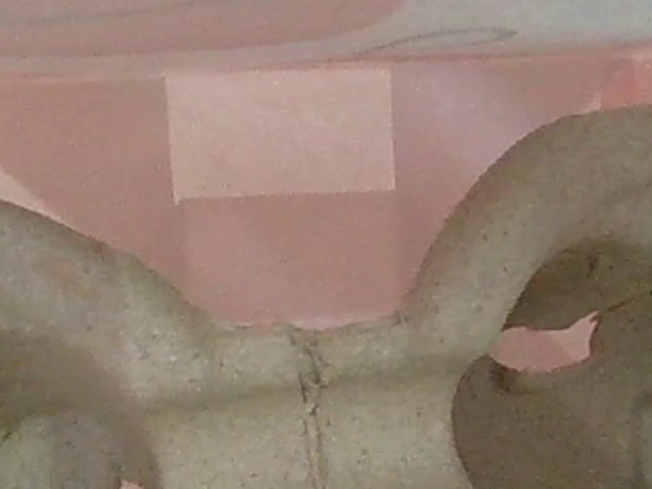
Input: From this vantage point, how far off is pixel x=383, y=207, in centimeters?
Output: 26.8
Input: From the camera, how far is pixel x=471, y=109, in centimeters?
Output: 26.6
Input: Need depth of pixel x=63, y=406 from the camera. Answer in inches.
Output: 3.8
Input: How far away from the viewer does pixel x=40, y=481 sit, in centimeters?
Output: 10.5
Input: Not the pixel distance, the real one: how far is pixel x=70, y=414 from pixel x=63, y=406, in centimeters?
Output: 0.6
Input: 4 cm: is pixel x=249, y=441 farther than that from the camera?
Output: Yes
